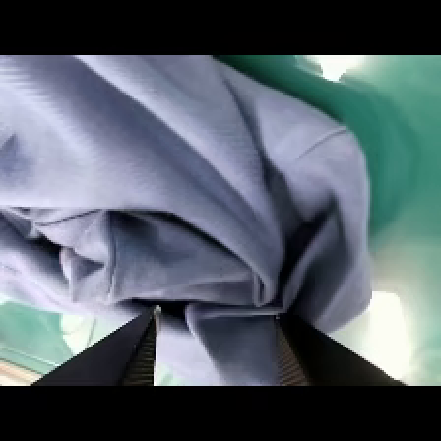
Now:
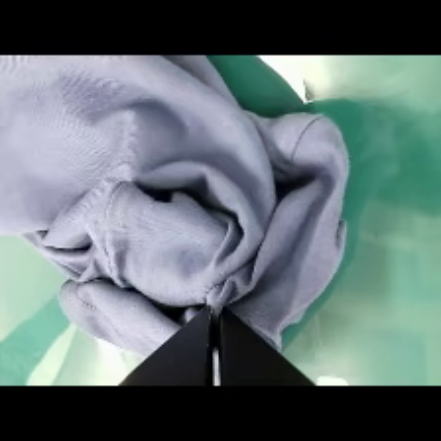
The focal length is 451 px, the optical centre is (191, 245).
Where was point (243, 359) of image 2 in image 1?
on the gripper
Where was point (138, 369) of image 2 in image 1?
on the gripper
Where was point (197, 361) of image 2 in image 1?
on the gripper
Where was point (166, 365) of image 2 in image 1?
on the gripper
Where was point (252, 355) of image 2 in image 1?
on the gripper
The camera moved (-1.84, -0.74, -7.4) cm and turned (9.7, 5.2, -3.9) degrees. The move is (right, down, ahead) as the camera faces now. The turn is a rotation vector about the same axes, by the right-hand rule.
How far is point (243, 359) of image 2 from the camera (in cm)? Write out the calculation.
In image 1: it moves with the camera, so can't triangulate
Depth by eye ~ 11.6 cm
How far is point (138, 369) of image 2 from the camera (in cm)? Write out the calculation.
In image 1: it moves with the camera, so can't triangulate
Depth by eye ~ 11.2 cm
